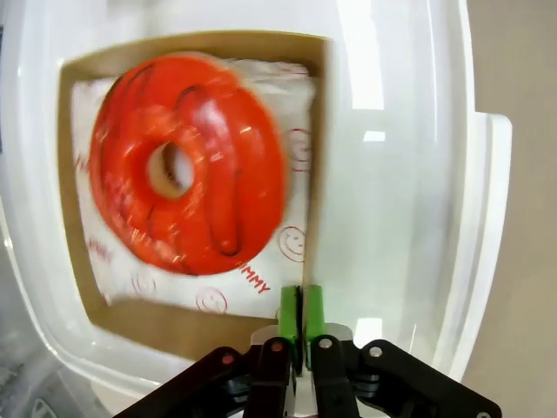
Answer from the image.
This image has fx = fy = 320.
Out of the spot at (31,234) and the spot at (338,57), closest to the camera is the spot at (338,57).
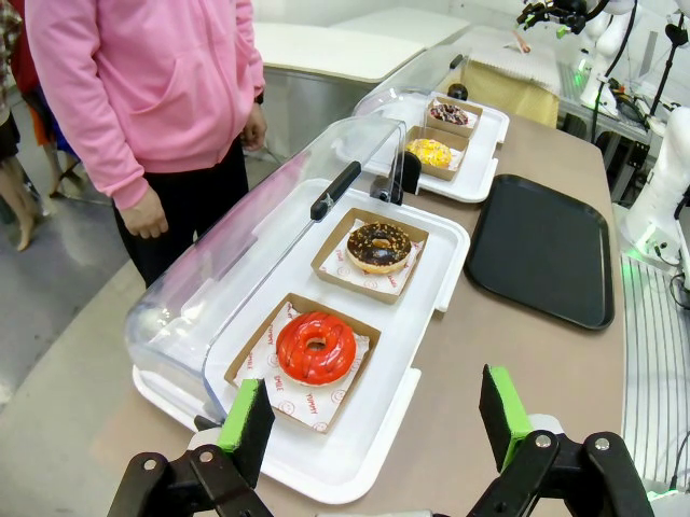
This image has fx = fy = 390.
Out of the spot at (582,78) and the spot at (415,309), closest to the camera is the spot at (415,309).
